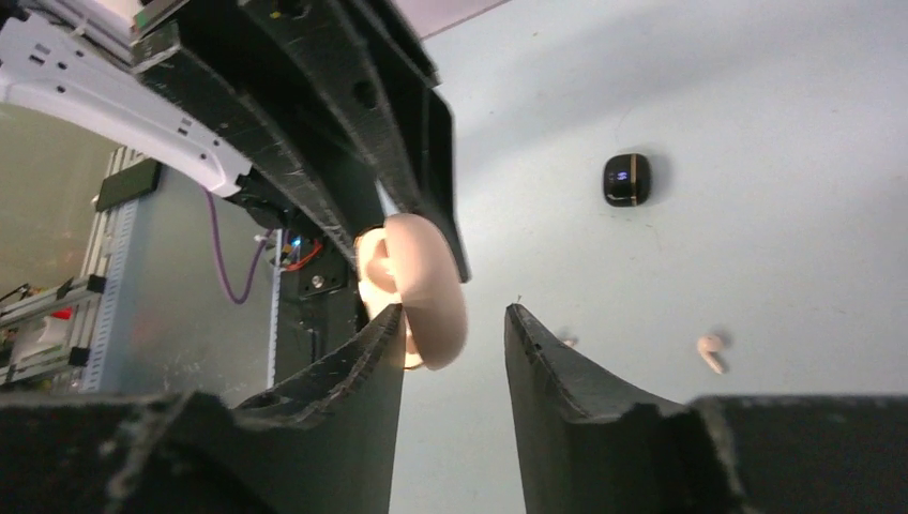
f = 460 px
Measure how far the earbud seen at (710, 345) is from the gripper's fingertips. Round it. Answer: 12 inches
